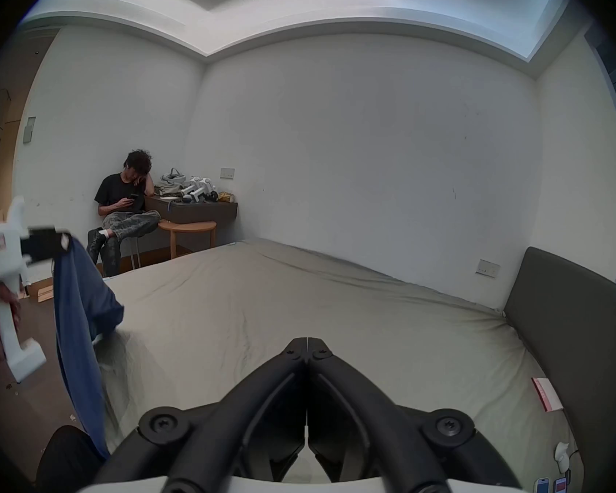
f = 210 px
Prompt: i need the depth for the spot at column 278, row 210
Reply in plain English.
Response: In camera coordinates, the spot at column 278, row 210 has a depth of 158.4 cm.

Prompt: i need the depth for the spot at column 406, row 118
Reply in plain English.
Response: In camera coordinates, the spot at column 406, row 118 has a depth of 109.3 cm.

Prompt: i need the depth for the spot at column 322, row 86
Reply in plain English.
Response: In camera coordinates, the spot at column 322, row 86 has a depth of 125.6 cm.

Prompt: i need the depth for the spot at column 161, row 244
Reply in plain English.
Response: In camera coordinates, the spot at column 161, row 244 has a depth of 192.8 cm.

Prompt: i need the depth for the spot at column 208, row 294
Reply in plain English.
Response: In camera coordinates, the spot at column 208, row 294 has a depth of 75.6 cm.

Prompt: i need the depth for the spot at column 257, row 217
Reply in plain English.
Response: In camera coordinates, the spot at column 257, row 217 has a depth of 167.8 cm.

